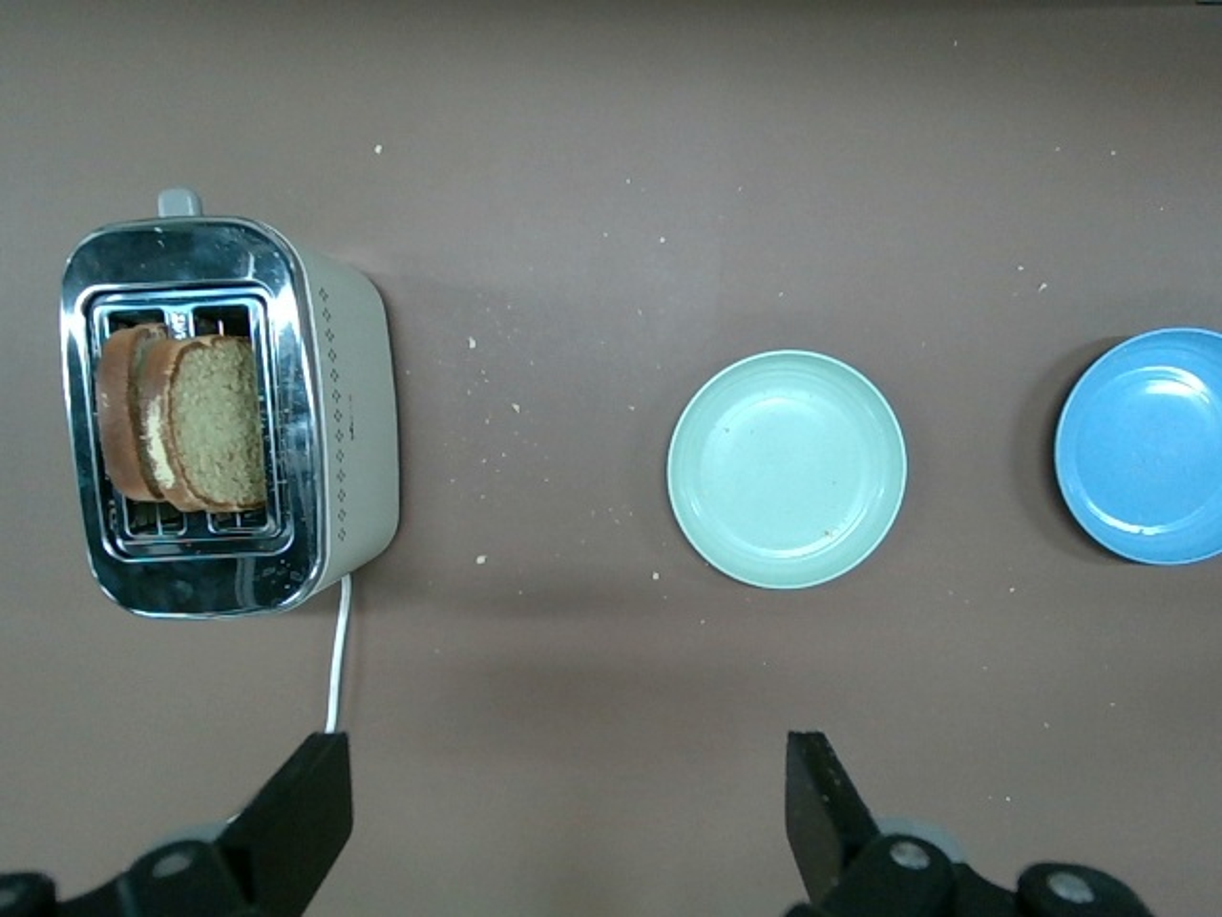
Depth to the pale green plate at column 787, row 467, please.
62.8 centimeters
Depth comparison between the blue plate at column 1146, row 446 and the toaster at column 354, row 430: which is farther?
The blue plate
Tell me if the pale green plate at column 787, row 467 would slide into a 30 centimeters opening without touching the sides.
Yes
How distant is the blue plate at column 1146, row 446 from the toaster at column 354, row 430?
64.5 centimeters
